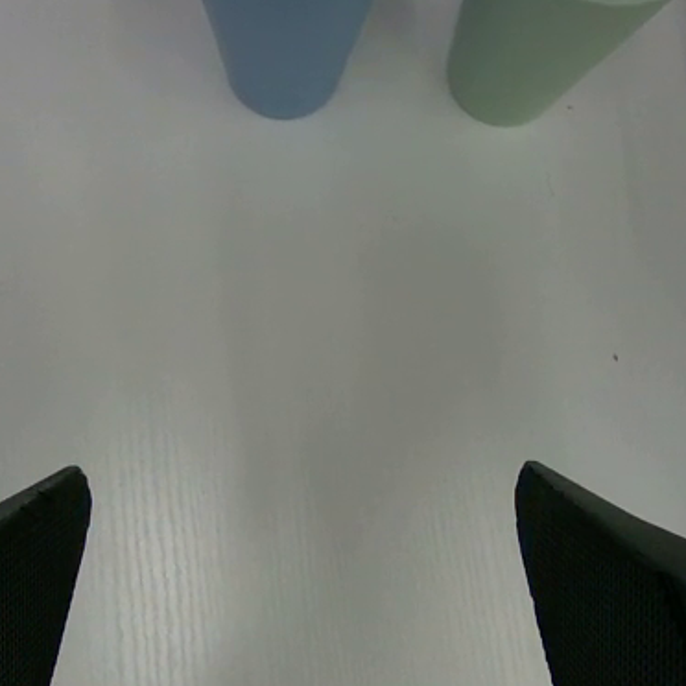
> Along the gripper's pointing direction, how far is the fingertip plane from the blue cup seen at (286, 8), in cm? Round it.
approximately 20 centimeters
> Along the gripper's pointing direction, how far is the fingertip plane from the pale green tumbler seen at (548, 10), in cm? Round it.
approximately 20 centimeters
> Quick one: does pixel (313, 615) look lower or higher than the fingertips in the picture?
lower
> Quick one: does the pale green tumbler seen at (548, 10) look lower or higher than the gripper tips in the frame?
higher
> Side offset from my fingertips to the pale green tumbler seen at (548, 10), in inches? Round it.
4 inches right
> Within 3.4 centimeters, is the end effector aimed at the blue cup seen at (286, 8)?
yes
